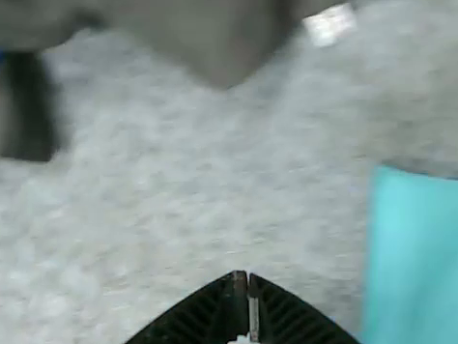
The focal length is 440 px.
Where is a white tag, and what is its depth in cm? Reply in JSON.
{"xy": [332, 23], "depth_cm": 16.9}
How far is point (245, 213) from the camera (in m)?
0.20
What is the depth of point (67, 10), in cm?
13.9
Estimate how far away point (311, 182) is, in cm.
19.6
